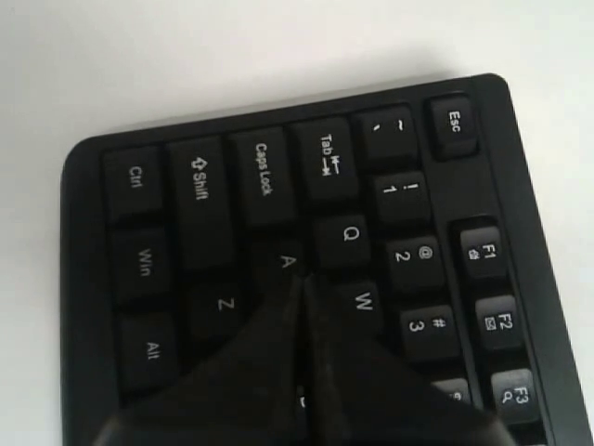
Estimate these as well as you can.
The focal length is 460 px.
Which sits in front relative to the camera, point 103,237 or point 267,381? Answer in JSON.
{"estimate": "point 267,381"}
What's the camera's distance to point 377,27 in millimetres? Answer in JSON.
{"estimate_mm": 157}
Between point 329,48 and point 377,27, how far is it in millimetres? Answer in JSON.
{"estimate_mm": 18}
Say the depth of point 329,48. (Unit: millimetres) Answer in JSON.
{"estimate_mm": 156}
